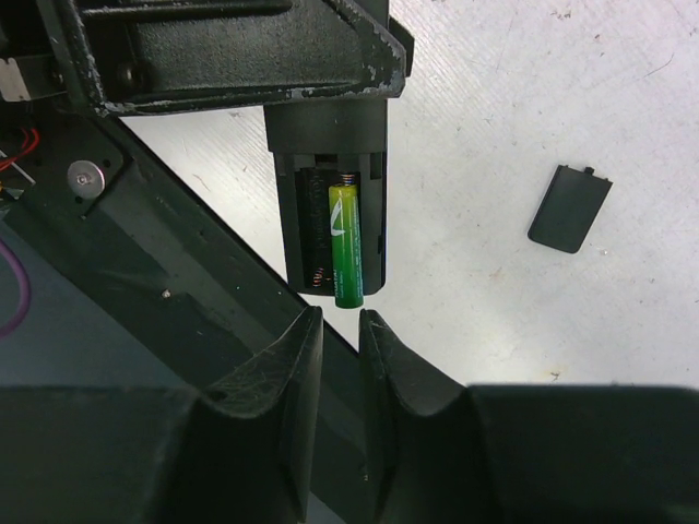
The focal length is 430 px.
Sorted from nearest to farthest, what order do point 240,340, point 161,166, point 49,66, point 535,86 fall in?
point 49,66, point 535,86, point 161,166, point 240,340

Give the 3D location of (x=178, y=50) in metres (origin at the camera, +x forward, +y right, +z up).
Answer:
(0.115, -0.046, 0.057)

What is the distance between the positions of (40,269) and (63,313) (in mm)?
43

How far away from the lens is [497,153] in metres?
0.300

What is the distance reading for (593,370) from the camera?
34.4 centimetres

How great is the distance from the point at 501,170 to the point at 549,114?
0.156ft

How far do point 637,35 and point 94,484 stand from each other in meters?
0.351

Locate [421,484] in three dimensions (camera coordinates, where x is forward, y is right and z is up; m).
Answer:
(0.052, 0.009, -0.027)

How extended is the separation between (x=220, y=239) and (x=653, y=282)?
1.088ft

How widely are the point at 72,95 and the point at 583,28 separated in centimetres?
29.4

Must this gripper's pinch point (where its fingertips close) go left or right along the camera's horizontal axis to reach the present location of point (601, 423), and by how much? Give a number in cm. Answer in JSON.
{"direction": "right", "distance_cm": 2.2}

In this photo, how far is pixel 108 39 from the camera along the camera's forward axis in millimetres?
107

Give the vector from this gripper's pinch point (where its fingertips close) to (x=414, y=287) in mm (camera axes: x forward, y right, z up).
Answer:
(188, 55, -2)

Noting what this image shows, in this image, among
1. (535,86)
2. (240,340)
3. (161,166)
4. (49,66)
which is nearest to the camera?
(49,66)

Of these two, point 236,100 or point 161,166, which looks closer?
point 236,100

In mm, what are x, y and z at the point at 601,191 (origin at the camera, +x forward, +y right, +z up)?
(296, 176, 48)

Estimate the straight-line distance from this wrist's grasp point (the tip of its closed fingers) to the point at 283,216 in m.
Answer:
0.039

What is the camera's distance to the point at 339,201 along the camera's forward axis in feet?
0.467

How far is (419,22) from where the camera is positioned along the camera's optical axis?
27.9cm

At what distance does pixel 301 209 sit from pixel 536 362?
0.280 m

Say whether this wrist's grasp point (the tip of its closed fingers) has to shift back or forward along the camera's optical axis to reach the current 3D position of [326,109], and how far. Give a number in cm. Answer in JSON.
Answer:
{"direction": "back", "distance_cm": 2.2}

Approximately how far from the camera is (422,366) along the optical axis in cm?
9.1

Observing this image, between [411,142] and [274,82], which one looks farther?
[411,142]

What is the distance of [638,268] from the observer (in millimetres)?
315

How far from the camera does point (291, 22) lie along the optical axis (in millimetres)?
111

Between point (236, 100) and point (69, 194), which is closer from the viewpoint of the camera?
point (236, 100)

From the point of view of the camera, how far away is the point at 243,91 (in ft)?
0.385
